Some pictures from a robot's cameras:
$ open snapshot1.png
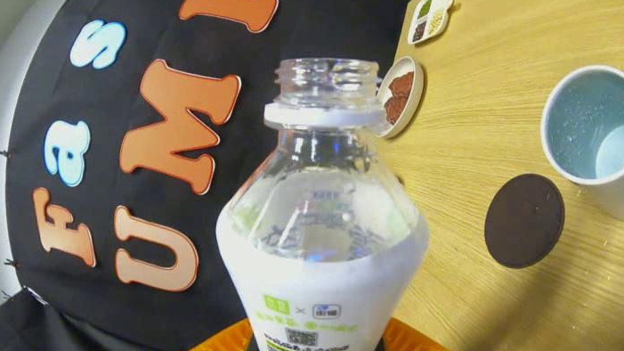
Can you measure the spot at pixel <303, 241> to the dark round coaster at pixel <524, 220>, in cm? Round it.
27 centimetres
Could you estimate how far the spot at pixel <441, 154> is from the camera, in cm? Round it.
42 centimetres
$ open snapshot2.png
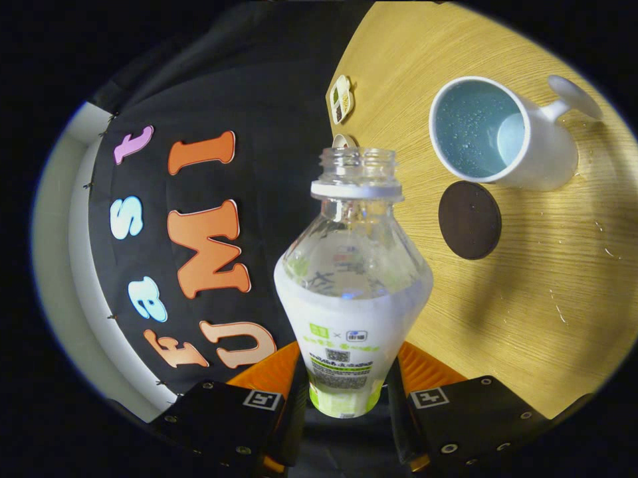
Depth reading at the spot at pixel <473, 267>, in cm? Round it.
23 centimetres
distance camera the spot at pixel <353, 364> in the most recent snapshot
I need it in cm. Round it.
8 centimetres
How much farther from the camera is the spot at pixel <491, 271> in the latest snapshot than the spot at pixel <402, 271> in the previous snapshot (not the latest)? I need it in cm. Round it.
13 centimetres
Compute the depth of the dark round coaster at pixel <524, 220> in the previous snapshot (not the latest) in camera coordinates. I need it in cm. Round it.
23 centimetres
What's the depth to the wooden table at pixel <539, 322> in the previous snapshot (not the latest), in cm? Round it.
16 centimetres
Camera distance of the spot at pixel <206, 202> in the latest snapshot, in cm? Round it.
70 centimetres
